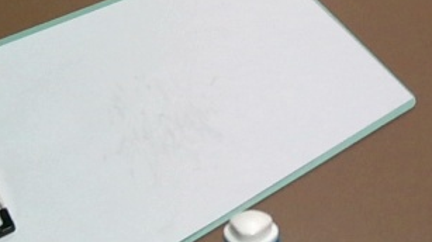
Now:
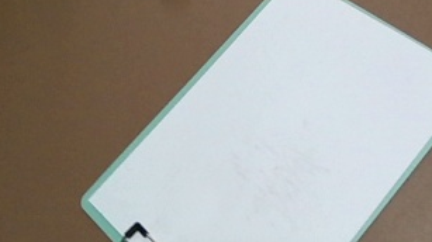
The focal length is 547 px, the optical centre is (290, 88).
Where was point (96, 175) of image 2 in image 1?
out of view
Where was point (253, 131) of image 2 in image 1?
[152, 71]
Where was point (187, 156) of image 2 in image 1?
[63, 72]
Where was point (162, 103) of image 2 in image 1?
[59, 12]
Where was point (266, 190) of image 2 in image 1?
[140, 134]
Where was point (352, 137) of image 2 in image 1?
[261, 111]
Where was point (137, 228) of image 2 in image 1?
out of view
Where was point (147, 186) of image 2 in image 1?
out of view
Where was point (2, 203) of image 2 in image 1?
out of view
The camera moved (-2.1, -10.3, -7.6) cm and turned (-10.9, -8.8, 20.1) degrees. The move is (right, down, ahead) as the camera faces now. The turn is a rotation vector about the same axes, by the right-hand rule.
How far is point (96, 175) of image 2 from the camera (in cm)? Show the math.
In image 1: out of view, so can't triangulate
Estimated depth ≈ 51.2 cm
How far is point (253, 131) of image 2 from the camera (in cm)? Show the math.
In image 1: (152, 71)
Lens distortion: small
Corrected for the turn = (152, 71) rotated by (10.9, 8.8, -20.1) degrees = (220, 3)
Disparity in y = 3 - 131 = -128 px
Pixels from centre = 3 - 88 = -85 px
Depth = (focal length · move down - pixels from centre · move ahead) / disparity = (547 · (-10.3) - (-85) · (-7.6)) / (-128) = (-5634.1 - 646) / (-128) = -6280.1 / (-128) = 49.1 cm
